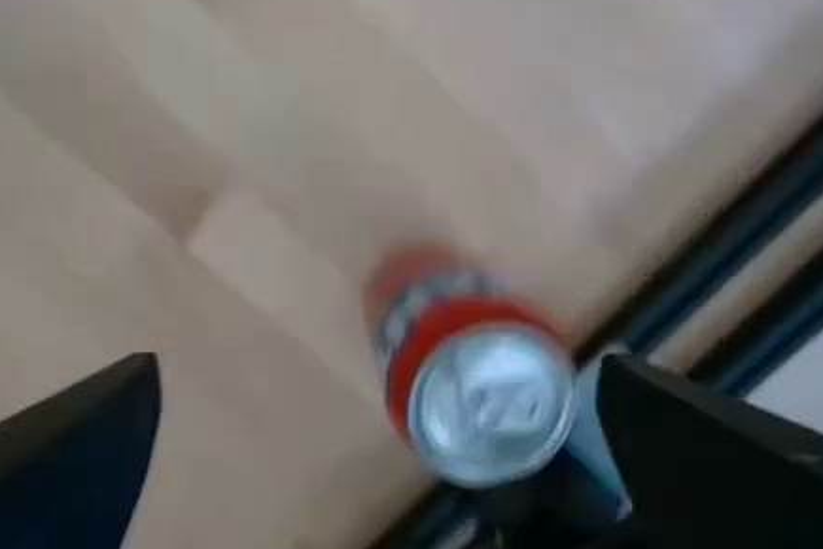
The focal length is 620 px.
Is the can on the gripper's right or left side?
right
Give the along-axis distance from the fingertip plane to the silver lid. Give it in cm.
7.9
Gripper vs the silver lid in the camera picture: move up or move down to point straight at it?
down
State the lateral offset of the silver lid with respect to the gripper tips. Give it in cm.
4.1 to the right
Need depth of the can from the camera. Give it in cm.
19.8
